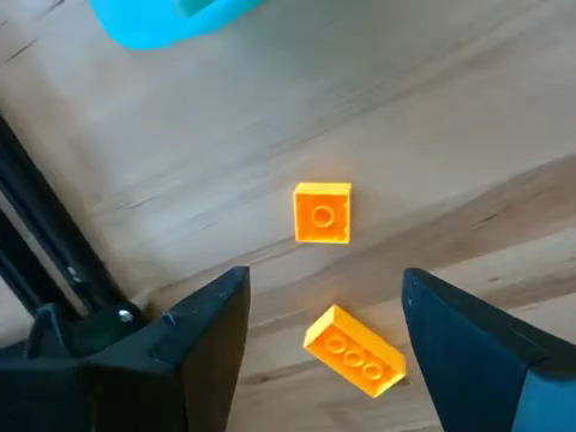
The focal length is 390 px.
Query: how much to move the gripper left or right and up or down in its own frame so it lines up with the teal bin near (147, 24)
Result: Move the gripper 77 mm left and 78 mm up.
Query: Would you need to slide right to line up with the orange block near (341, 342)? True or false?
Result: true
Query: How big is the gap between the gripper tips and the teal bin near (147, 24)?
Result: roughly 145 mm
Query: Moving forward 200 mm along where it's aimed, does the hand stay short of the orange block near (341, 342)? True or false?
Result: false
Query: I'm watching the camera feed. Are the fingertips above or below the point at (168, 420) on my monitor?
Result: The fingertips appear above the point at (168, 420) in the photo.
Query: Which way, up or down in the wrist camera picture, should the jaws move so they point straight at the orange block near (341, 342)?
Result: Move down in the image.
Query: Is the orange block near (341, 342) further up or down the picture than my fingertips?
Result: In the picture, the orange block near (341, 342) appears further down.
